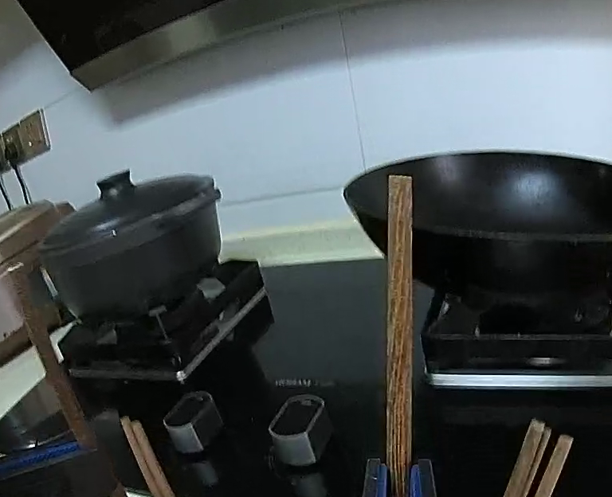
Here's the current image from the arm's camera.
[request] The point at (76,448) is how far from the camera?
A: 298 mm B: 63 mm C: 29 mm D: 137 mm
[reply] D
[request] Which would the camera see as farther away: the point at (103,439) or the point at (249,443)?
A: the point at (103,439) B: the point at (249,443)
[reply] A
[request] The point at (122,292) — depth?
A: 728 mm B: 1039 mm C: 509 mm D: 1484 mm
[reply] C
